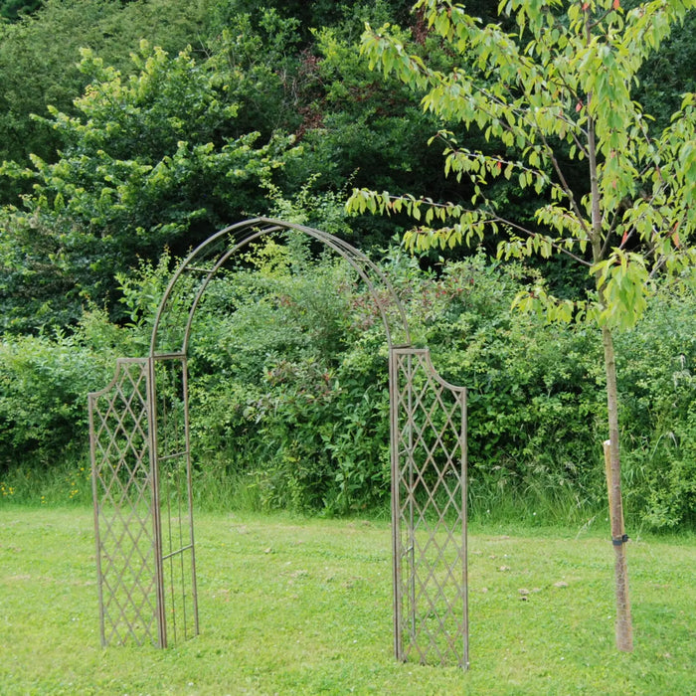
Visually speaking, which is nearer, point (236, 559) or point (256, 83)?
point (236, 559)

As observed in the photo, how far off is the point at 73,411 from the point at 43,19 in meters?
11.3

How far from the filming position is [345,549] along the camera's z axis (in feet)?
18.7

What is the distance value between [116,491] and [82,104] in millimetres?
6414

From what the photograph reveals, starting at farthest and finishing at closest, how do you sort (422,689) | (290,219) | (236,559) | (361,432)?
(290,219) > (361,432) > (236,559) > (422,689)

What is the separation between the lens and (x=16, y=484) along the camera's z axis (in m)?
8.14

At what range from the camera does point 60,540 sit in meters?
6.27

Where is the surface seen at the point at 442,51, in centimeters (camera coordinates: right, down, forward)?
(158, -493, 1170)

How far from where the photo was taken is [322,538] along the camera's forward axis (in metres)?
6.02

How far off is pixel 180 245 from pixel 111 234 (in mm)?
1156

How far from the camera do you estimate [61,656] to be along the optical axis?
3.99 metres

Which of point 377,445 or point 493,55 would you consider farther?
point 377,445

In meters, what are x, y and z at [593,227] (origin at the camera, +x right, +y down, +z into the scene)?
(1.31, -0.64, 3.76)

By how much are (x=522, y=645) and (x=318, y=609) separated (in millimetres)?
1327

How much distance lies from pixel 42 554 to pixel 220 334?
3.12m

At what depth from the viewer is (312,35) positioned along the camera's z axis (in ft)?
43.6

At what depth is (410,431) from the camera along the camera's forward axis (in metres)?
3.75

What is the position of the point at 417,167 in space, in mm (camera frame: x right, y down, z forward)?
(1213, -3168, 12367)

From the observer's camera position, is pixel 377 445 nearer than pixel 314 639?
No

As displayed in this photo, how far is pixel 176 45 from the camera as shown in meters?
13.6

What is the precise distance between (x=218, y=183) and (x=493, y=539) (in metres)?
7.46

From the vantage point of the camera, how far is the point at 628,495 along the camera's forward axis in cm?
602

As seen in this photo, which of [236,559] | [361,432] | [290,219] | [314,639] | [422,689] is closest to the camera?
[422,689]
